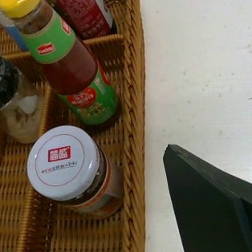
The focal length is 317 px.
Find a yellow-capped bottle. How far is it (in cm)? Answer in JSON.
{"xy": [59, 54], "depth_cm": 26.5}
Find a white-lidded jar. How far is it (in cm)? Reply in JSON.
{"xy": [63, 160], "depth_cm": 25.3}
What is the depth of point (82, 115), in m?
0.337
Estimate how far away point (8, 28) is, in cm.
37.6
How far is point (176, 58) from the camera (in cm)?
38.7
